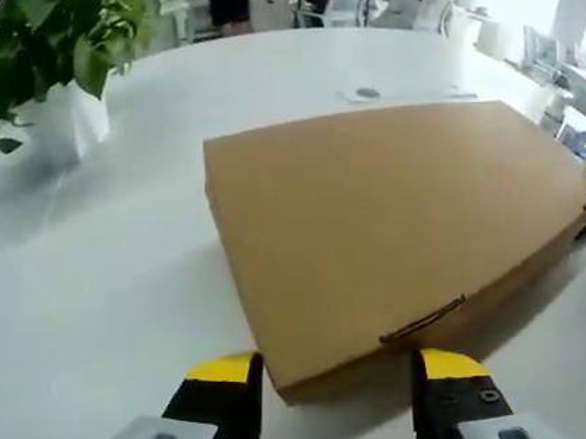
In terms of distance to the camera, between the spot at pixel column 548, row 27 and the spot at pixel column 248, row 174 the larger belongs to the spot at pixel column 548, row 27.
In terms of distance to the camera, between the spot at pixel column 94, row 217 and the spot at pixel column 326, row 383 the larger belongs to the spot at pixel column 94, row 217.
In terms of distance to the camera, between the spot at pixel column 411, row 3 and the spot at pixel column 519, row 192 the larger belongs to the spot at pixel column 411, row 3.
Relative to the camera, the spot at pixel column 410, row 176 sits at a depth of 15 centimeters.
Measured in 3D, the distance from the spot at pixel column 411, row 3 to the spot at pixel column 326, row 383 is 324 centimeters.
